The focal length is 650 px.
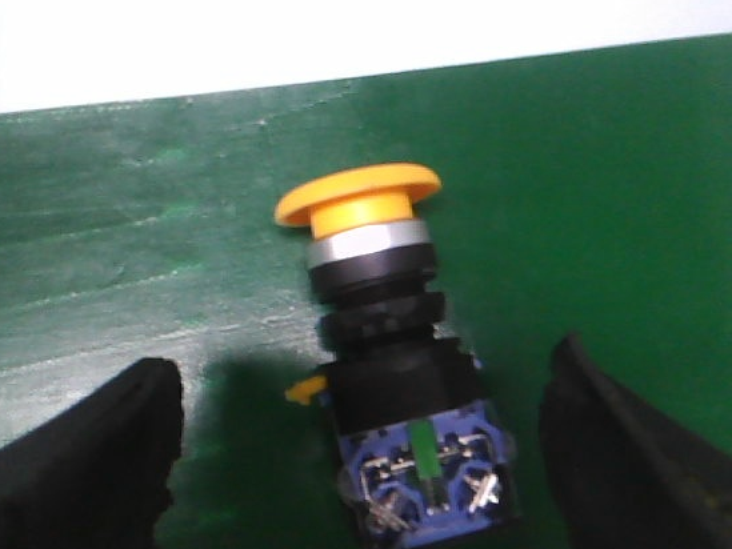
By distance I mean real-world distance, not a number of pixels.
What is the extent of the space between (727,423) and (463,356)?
0.078 meters

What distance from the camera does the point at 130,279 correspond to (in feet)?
0.528

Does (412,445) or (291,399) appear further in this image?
(291,399)

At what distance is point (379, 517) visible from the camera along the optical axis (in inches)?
5.26

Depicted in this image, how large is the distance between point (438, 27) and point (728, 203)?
12.7cm

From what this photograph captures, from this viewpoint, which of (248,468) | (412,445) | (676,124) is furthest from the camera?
(676,124)

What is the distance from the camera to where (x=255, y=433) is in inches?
6.21

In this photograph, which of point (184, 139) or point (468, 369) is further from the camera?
point (184, 139)

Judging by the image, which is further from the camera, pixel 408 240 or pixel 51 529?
pixel 408 240

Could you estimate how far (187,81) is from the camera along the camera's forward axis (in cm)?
24.0

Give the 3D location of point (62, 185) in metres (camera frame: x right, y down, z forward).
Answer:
(-0.075, -0.022, 0.163)

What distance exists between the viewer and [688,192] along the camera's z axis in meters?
0.179

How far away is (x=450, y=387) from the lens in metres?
0.137

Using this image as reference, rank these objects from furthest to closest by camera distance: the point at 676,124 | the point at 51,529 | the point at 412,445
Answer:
the point at 676,124 → the point at 412,445 → the point at 51,529

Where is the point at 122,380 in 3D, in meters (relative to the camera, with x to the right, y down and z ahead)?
(-0.039, 0.017, 0.105)

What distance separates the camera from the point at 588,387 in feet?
0.324

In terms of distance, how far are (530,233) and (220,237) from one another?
0.263 feet

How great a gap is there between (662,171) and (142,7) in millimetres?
192

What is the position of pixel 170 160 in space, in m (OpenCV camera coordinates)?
(-0.050, -0.029, 0.166)

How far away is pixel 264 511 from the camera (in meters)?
0.155

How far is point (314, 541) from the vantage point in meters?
0.155

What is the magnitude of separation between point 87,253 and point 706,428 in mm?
161

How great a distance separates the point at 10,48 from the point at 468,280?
19.0cm
